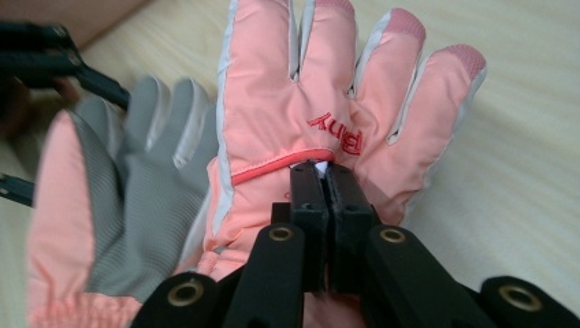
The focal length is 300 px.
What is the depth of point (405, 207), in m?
0.110
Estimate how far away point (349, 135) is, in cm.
12.1
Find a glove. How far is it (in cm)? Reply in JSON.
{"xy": [122, 189], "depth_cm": 17.5}
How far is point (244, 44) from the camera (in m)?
0.121
